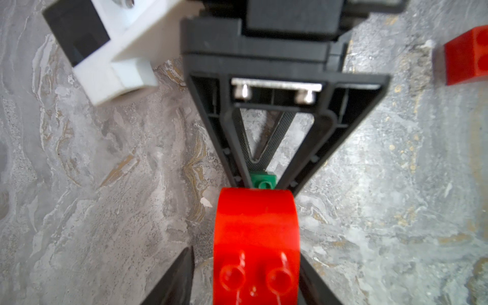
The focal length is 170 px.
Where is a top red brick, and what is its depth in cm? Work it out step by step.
Location: (255, 238)
Edge pixels: (213, 246), (300, 247)
Apparent span = √((300 - 213)² + (247 - 246)²) = 87 px
Actual span ≈ 3.5 cm
Depth = focal length × actual span / apparent span = 170 × 3.5 / 87 = 6.8 cm
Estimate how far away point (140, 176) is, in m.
0.170
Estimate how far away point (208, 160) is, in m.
0.162
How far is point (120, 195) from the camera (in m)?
0.173
